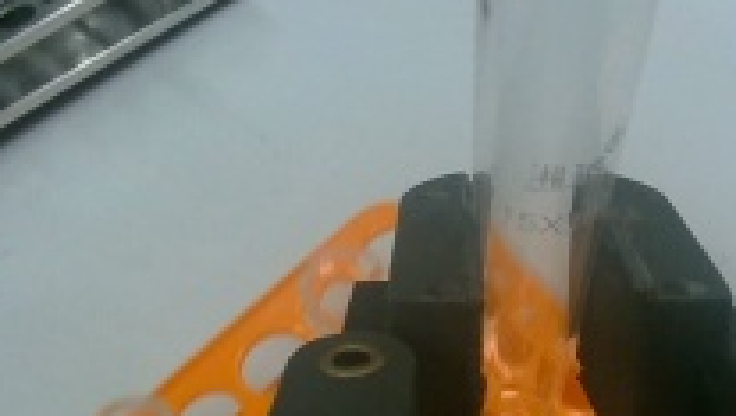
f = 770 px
Question: How much further from the camera does the surface at (378, 272) appear to be than the surface at (535, 115)? (Unit: m)
Answer: 0.144 m

Question: The surface at (346, 268) closer than the surface at (584, 80)? (Y/N)
Answer: N

Question: How far apart are the surface at (346, 268) and the surface at (378, 272) in real space, point to point? (Unit: m)
Answer: 0.009 m

Question: depth from camera for the surface at (385, 375)
(Unit: m)
Answer: 0.072 m

Question: What's the camera's distance to the surface at (563, 8)? (Unit: m)
Answer: 0.067 m

Question: Please report the distance between the lens and the surface at (55, 147). (Unit: m)
Answer: 0.373 m

Question: Work out how far the surface at (55, 147) is from the surface at (584, 80). (Unit: m)
Answer: 0.342 m

